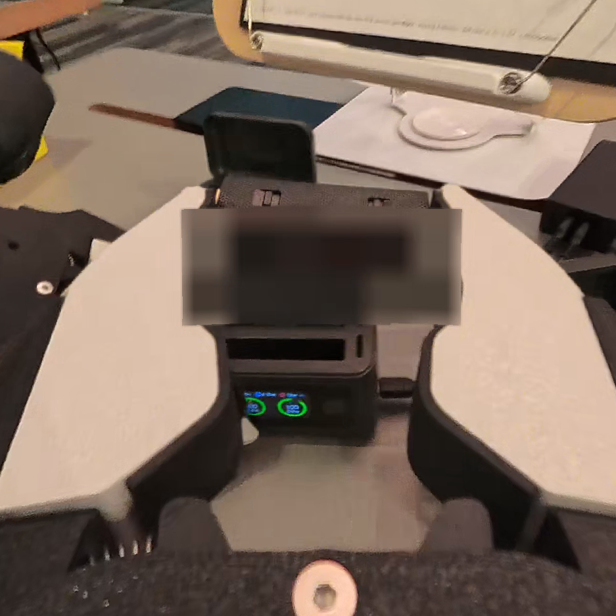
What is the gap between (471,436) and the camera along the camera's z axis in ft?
0.232

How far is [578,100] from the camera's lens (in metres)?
0.268

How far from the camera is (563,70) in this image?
263 mm

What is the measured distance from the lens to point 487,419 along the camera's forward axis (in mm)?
73

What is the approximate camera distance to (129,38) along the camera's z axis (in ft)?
10.304

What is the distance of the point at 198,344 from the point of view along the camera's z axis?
8.4 cm

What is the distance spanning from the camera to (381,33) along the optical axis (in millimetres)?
317

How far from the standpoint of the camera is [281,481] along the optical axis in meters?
0.245
